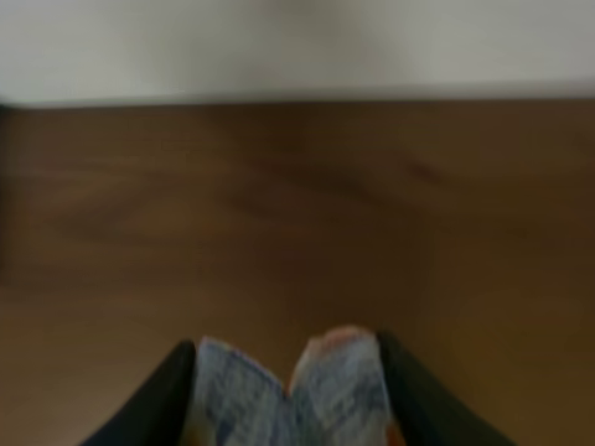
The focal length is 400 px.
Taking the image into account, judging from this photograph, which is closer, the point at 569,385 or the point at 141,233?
the point at 141,233

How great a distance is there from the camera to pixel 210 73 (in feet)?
1.054

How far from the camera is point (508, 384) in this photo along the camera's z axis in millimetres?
361

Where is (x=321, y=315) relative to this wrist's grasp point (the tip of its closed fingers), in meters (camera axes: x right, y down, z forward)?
(0.025, 0.043, 0.246)

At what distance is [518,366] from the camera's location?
0.366 meters

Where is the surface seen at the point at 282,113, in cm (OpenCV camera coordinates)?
(-1.5, -10.1, 37.0)

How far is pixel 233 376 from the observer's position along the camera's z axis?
8.1 centimetres

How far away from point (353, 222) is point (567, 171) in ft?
0.775

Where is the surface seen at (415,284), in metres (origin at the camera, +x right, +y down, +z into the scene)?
(0.105, 0.054, 0.363)

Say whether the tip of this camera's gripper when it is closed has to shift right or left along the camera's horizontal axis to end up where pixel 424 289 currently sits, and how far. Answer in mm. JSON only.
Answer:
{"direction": "right", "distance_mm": 117}

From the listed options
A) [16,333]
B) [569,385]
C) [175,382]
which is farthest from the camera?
[569,385]

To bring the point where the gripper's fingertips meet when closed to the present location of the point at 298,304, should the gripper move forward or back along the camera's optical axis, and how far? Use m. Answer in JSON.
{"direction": "forward", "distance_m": 0.243}

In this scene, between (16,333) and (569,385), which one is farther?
(569,385)

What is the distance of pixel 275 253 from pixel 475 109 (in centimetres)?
25.2

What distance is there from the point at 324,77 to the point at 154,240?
20.1 cm

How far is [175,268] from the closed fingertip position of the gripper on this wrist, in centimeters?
24.7

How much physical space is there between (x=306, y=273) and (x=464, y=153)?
0.649ft

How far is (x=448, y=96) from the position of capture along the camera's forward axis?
15.84 inches

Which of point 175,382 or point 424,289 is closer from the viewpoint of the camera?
point 175,382

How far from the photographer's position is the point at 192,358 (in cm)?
8.5

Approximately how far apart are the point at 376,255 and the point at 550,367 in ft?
0.620

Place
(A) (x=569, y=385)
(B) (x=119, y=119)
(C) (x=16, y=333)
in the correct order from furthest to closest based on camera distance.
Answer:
1. (A) (x=569, y=385)
2. (B) (x=119, y=119)
3. (C) (x=16, y=333)

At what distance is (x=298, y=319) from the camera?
1.102 ft

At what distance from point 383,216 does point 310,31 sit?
16.8 cm

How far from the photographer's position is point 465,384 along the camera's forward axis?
1.158 ft

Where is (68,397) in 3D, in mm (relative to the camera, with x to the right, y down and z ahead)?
(-170, 130, 289)

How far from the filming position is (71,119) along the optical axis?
328 millimetres
